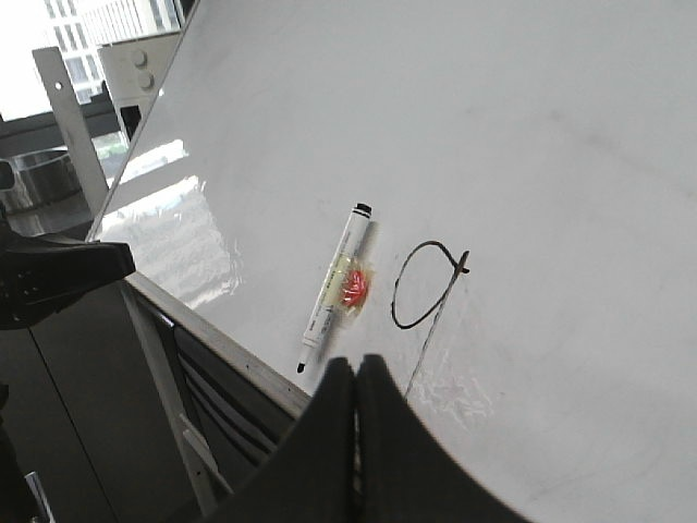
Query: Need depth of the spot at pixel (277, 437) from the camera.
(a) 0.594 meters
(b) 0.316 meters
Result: (a) 0.594 meters
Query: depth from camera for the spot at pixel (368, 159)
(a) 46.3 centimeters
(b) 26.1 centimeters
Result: (a) 46.3 centimeters
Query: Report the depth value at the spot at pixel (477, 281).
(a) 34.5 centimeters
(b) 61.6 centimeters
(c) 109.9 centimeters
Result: (a) 34.5 centimeters
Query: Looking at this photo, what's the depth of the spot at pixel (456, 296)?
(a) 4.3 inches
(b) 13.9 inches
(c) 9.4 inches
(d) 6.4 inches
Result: (b) 13.9 inches
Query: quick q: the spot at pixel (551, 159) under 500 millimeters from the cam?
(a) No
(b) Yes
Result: (b) Yes
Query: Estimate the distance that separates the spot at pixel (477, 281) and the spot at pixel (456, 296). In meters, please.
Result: 0.018 meters
